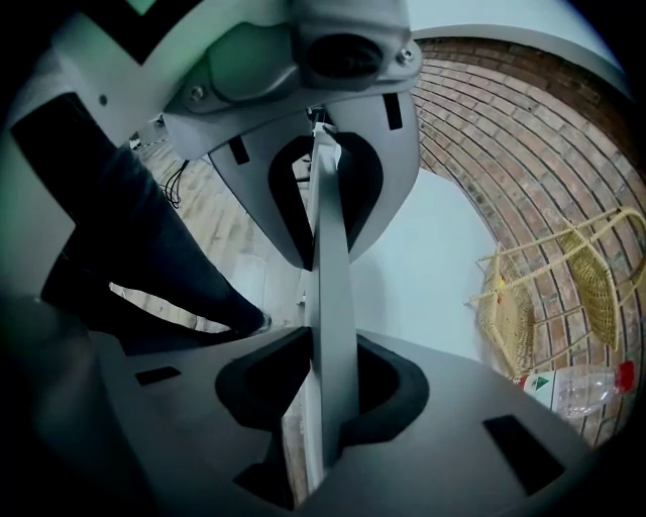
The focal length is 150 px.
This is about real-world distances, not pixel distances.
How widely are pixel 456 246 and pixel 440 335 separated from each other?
0.207 meters

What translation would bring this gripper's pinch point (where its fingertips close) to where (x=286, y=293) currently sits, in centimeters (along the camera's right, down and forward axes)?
(-23.3, 17.3, 81.1)

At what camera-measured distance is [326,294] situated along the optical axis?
0.084 m

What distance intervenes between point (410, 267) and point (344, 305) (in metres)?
0.185

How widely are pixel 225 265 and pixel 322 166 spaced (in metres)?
1.032

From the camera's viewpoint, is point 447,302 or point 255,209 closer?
point 255,209

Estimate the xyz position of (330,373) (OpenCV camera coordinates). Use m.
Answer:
(0.003, 0.055, 0.063)

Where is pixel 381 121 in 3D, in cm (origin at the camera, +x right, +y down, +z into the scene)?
(2.4, -5.9, 5.2)

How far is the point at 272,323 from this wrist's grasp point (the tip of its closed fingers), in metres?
0.842

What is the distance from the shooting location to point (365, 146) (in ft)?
0.200

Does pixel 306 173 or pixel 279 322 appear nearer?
pixel 279 322

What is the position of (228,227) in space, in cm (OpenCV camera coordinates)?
(-73.0, -22.0, 104.2)

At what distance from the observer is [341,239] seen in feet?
0.333

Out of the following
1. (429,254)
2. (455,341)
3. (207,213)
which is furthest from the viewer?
(207,213)

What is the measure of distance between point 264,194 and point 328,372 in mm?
93

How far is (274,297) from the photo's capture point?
89.1cm

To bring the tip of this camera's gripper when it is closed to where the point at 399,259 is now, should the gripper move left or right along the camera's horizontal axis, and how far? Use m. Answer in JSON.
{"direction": "right", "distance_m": 0.122}

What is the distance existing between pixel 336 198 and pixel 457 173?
731 millimetres

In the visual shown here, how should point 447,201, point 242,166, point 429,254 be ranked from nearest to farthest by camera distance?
point 242,166 < point 429,254 < point 447,201

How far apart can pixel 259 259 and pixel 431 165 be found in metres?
1.140

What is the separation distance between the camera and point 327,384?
6.0 centimetres

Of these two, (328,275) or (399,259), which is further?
(399,259)

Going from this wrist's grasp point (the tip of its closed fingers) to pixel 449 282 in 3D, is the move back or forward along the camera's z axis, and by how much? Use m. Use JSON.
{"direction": "forward", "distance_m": 0.116}

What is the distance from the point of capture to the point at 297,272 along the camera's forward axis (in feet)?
3.262

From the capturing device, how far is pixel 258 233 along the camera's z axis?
1071 mm

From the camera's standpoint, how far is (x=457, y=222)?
327mm

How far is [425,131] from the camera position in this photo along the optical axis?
0.603 metres
